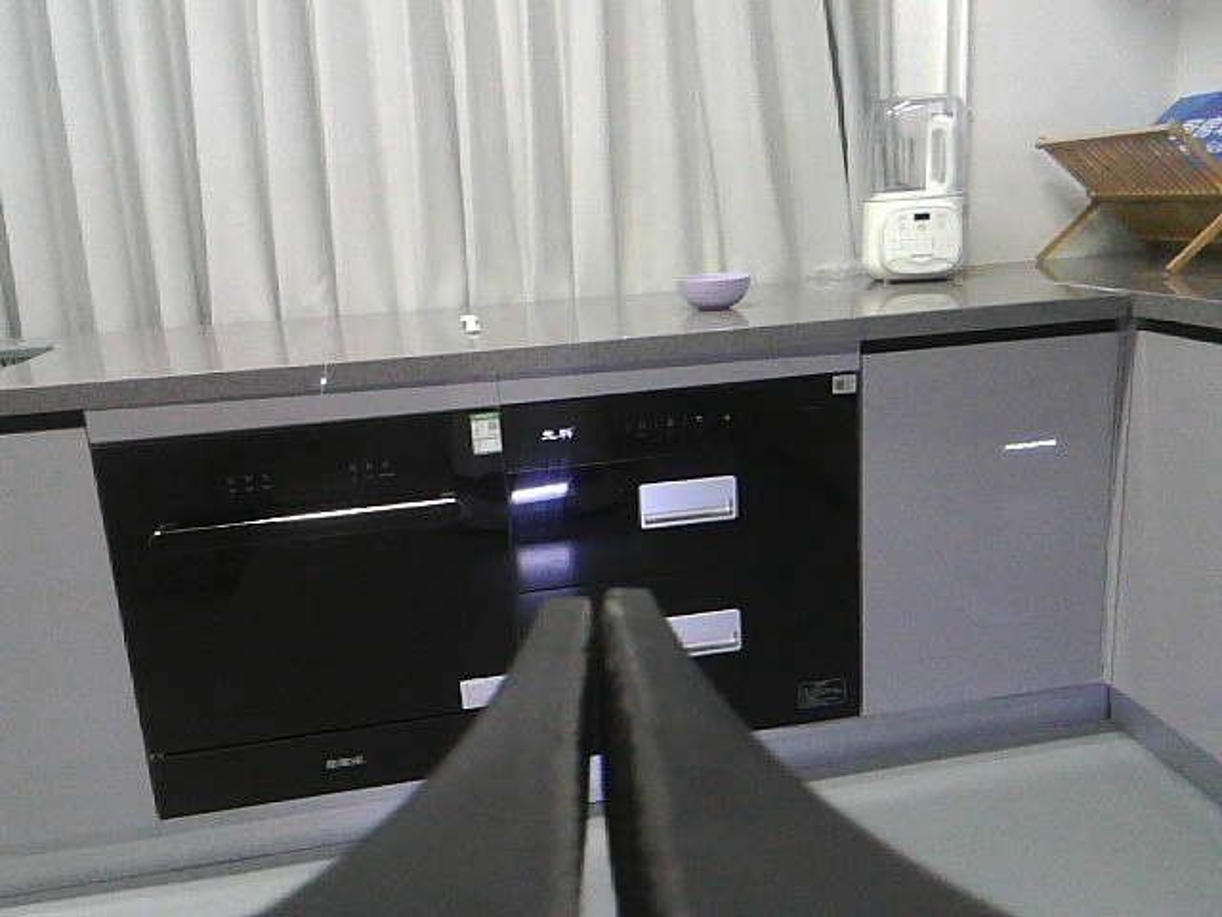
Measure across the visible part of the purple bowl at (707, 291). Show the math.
Actual size ~ 11.8 cm
Edges: (680, 291), (747, 291)
Size in pixels = 747 - 680 = 67 px
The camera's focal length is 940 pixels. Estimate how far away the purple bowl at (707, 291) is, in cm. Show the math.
Depth = focal length * actual size / size in pixels = 940 * 11.8 / 67 = 165.6 cm
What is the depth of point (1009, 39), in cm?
207.3
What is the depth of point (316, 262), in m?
1.969
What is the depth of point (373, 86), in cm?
193.5
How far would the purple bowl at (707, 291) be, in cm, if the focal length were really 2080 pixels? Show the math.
Depth = focal length * actual size / size in pixels = 2080 * 11.8 / 67 = 366.3 cm
